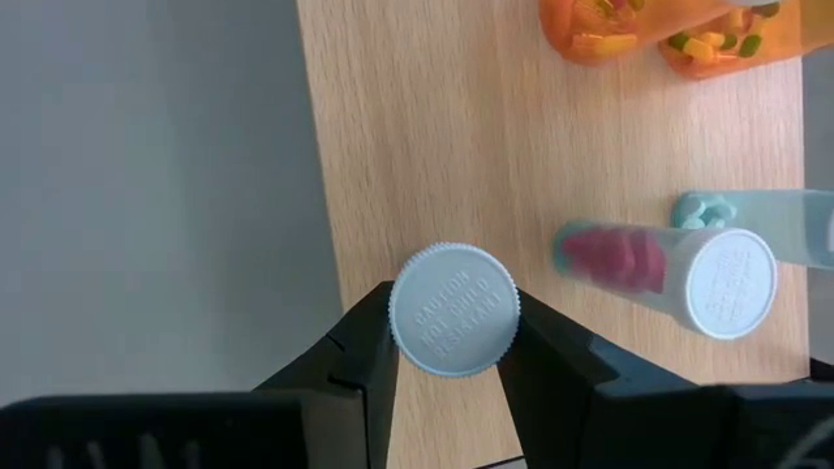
How far is the orange bottle at pixel x=774, y=31 from the white cap at pixel x=452, y=306? Use inches.
6.3 inches.
open gripper how much for the white cap at pixel x=452, y=306? Use inches.
1.0 inches.
Order the orange bottle at pixel x=774, y=31 and the white cap at pixel x=452, y=306 by distance to the camera: which is closest?
The white cap.
